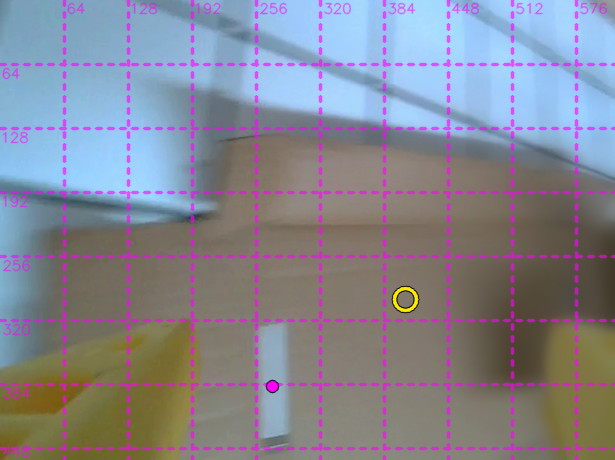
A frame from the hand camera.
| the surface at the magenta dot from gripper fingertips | 16.3 cm. |
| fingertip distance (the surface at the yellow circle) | 20.7 cm. |
